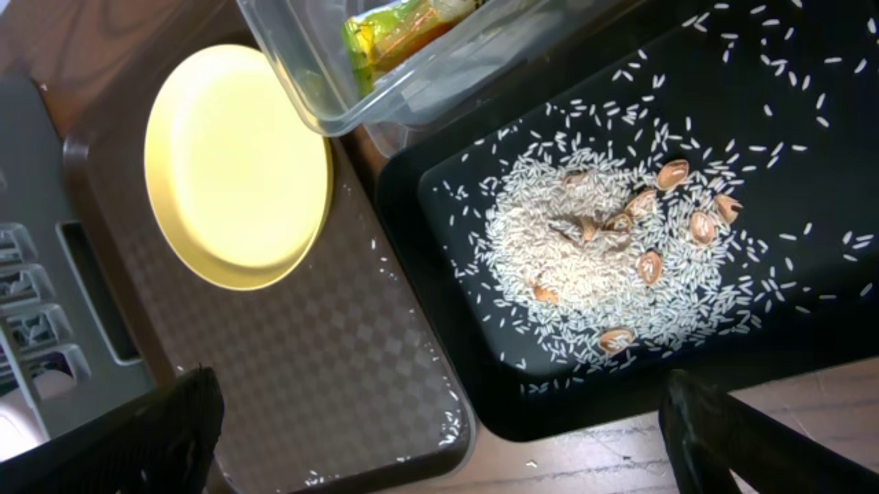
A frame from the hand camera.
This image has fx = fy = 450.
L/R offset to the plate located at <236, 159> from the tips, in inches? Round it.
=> left by 6 inches
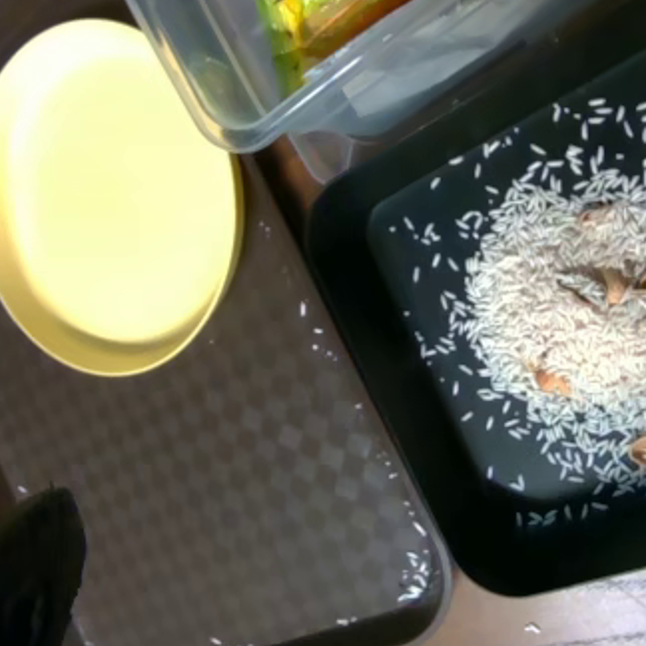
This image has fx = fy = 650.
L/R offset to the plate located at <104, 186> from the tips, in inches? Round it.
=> left by 6 inches
